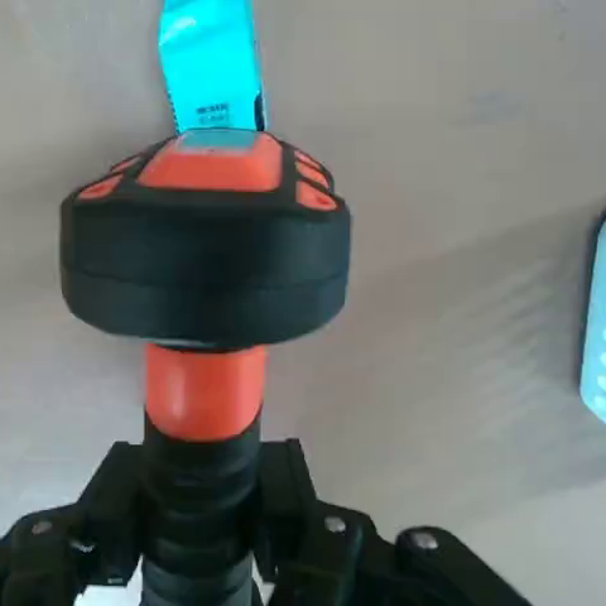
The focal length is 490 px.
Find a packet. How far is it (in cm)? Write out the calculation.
Location: (210, 65)
Edge pixels: (161, 71), (257, 59)
Size in pixels = √((257 - 161)² + (71 - 59)²) = 97 px
Actual size ≈ 3.6 cm
Depth = focal length · actual size / size in pixels = 490 · 3.6 / 97 = 18.2 cm
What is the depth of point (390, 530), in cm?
39.2
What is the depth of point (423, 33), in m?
0.235
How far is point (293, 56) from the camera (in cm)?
22.8
